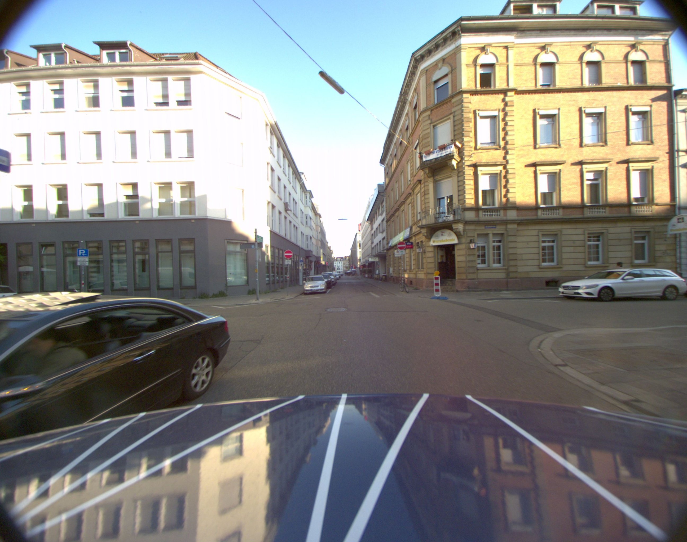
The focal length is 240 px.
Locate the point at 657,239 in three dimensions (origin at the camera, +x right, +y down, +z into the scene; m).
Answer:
(19.73, -2.19, 15.21)

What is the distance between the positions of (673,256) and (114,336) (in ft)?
87.6

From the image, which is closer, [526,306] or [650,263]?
[526,306]

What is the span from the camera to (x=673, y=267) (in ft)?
50.0

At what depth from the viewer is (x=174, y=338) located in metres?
3.07

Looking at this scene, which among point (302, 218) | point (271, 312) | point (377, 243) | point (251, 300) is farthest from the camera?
point (377, 243)

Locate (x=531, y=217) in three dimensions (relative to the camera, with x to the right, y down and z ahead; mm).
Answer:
(11774, -3533, 15191)

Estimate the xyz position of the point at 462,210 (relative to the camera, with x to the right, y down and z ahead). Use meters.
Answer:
(7.39, -3.96, 15.13)

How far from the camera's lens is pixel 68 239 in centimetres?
1521

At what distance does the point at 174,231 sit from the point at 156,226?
3.96ft

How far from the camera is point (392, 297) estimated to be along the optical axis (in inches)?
634

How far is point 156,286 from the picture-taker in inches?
601

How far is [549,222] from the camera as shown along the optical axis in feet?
49.2

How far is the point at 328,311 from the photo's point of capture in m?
9.66

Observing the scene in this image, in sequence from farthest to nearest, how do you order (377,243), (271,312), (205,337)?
(377,243), (271,312), (205,337)

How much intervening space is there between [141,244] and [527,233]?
2553 centimetres

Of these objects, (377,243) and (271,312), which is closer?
(271,312)

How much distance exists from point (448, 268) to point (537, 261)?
5191 millimetres

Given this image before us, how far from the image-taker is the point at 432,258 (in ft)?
54.6

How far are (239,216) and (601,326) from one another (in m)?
18.8

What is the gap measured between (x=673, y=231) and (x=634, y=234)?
1.70 m

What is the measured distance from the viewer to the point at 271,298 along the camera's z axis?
15.8m

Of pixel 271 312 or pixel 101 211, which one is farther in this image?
pixel 101 211
